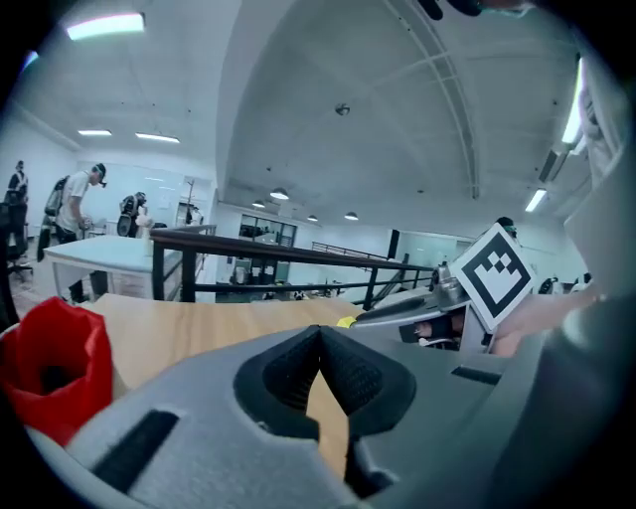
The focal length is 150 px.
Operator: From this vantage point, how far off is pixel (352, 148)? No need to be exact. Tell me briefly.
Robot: Pixel (352, 148) is at a depth of 3.0 meters.
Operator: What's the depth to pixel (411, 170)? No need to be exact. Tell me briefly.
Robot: Measured from the camera, pixel (411, 170) is 3.2 meters away.
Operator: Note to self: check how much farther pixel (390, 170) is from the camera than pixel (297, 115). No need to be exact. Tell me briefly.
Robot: Taking pixel (297, 115) as the reference, pixel (390, 170) is farther away by 1.2 meters.
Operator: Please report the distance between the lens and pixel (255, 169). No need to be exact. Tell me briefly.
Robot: Pixel (255, 169) sits 4.4 meters from the camera.
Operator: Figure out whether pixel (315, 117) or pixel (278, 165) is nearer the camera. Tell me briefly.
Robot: Comparing pixel (278, 165) and pixel (315, 117), the smaller distance from the camera belongs to pixel (315, 117).
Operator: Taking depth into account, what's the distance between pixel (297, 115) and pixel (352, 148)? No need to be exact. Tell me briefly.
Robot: The actual distance between pixel (297, 115) and pixel (352, 148) is close to 1.4 meters.
